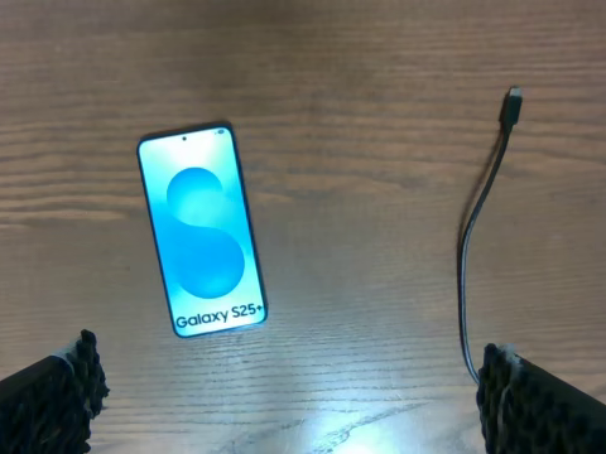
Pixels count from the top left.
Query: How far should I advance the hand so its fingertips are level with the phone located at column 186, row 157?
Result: Approx. 23.4 centimeters.
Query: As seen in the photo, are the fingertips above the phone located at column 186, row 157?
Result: No.
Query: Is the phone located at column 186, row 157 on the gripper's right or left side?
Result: Left, I think.
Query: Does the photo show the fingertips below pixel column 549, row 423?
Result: No.
